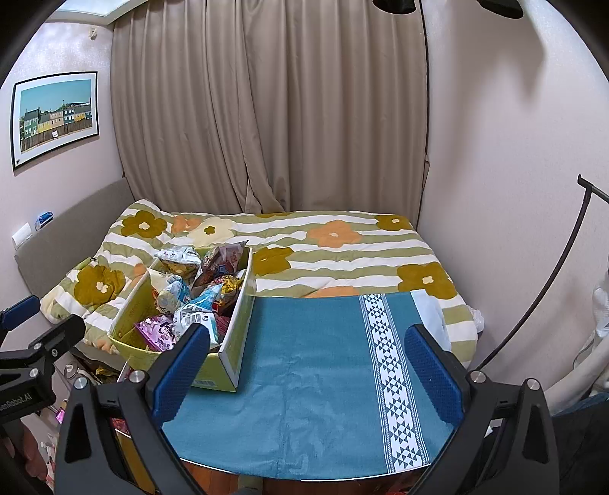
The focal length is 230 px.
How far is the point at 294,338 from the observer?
0.437 metres

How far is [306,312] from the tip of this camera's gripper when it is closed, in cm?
37.1

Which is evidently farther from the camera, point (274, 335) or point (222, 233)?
point (222, 233)

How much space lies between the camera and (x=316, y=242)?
107.8 centimetres

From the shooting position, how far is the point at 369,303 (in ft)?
1.680

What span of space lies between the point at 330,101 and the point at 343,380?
52.65 inches

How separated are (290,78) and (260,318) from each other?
131.8cm

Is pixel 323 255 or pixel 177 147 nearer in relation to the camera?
pixel 323 255

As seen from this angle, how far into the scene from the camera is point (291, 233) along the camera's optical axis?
1151 millimetres

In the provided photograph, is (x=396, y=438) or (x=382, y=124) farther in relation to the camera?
(x=382, y=124)

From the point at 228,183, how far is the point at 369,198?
2.983ft

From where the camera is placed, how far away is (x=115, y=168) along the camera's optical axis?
1.153 m

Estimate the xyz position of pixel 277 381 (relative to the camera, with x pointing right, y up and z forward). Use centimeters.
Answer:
(-4.8, -20.7, 35.9)

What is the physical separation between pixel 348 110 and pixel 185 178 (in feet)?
3.707

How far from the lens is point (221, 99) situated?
108.4cm

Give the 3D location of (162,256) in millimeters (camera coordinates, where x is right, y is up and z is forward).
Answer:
(-308, 8, 434)

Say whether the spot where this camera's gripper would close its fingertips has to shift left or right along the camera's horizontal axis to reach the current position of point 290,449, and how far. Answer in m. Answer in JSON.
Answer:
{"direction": "left", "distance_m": 0.024}

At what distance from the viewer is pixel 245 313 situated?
41.9cm

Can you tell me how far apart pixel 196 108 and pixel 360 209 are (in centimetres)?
125.7

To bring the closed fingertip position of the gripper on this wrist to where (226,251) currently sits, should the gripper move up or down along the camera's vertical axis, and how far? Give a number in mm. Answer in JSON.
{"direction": "up", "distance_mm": 55}

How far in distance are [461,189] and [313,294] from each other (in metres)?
0.847

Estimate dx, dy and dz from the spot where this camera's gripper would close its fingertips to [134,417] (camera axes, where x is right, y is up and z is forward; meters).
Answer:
(-0.055, -0.013, -0.084)

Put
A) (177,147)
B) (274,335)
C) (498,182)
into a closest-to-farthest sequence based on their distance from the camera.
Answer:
(274,335)
(498,182)
(177,147)

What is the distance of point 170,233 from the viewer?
1146mm

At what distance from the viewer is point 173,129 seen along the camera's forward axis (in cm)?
117.4

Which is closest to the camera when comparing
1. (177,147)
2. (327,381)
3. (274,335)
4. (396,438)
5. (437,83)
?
(396,438)

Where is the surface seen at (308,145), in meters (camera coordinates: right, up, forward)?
(0.015, 0.671, 1.252)
